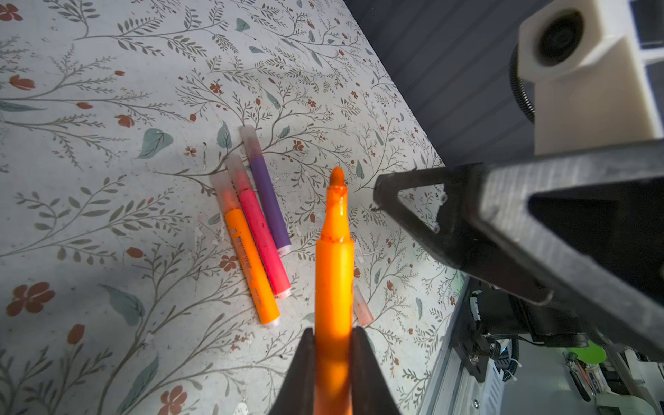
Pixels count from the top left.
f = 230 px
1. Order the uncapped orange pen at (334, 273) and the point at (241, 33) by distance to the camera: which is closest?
the uncapped orange pen at (334, 273)
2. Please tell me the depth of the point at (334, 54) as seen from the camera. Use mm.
458 millimetres
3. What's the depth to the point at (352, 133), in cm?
38.7 centimetres
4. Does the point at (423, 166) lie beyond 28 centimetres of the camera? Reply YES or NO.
YES
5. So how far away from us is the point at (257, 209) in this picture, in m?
0.215 metres
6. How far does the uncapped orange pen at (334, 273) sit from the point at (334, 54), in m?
0.486 metres
